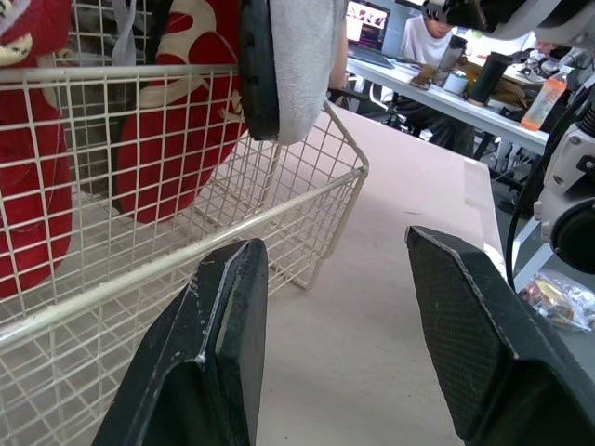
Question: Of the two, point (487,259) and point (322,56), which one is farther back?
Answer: Point (322,56)

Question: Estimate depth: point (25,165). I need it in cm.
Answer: 13.5 cm

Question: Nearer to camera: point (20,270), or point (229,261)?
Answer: Point (229,261)

